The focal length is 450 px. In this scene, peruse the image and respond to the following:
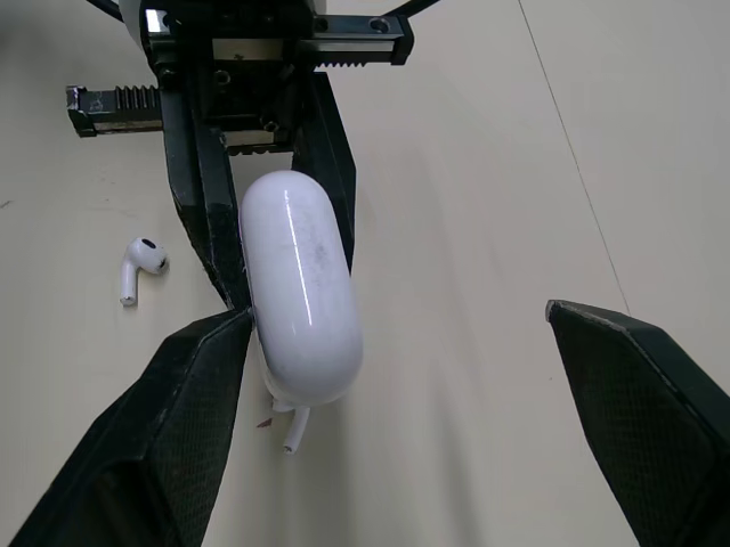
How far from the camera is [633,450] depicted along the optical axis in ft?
0.234

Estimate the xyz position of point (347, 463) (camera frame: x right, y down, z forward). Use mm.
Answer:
(-9, 84, 197)

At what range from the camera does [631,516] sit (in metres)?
0.073

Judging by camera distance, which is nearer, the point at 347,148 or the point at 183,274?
the point at 347,148

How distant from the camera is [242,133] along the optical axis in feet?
0.489

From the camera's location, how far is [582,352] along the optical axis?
88 mm

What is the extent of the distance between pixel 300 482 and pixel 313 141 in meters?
0.141

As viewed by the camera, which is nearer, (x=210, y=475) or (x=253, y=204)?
(x=210, y=475)

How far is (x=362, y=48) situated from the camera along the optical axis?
0.470 ft

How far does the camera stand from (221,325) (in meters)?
0.081

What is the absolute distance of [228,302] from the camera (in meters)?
0.105

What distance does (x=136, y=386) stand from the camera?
6.6 cm

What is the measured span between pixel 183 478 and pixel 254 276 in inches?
1.76

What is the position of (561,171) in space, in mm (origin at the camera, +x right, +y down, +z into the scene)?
(144, -77, 330)

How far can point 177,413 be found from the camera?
6.3 centimetres

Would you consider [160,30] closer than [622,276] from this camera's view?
Yes

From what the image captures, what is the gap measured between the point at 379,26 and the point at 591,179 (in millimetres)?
256

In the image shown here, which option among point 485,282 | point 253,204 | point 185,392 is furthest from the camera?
point 485,282

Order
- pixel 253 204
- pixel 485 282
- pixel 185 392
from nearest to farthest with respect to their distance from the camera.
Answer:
pixel 185 392 → pixel 253 204 → pixel 485 282

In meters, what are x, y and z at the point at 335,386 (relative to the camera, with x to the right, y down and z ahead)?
(-0.007, 0.024, 0.095)

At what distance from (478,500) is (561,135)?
27.8 cm

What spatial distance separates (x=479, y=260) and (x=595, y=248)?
3.91 inches

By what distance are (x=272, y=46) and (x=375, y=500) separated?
18.1 cm
